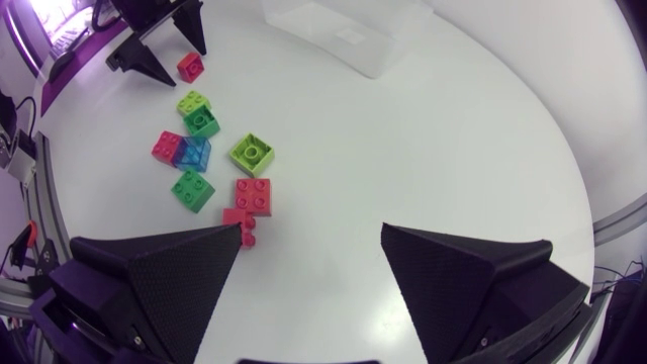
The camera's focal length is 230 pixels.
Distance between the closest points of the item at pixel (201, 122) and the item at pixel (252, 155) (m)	0.038 m
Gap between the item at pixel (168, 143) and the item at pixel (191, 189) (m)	0.024 m
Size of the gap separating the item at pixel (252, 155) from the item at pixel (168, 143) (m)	0.061 m
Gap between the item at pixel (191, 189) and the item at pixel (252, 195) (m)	0.026 m
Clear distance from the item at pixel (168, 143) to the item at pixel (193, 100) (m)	0.026 m
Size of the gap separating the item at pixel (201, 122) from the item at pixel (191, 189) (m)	0.039 m
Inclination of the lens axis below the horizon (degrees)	68 degrees
